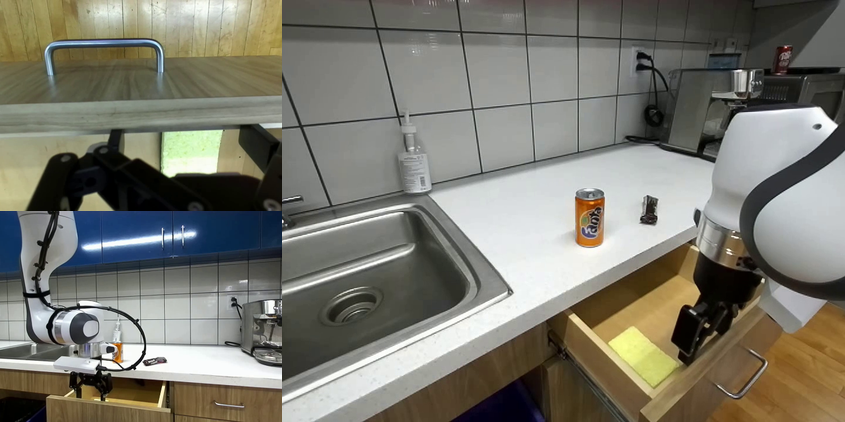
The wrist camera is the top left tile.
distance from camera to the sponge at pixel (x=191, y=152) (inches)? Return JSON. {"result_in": 10.0}
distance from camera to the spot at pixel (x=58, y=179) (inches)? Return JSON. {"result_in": 3.6}
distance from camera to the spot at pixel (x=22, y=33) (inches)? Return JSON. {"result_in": 34.1}
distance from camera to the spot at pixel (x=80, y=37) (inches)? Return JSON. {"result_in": 34.7}
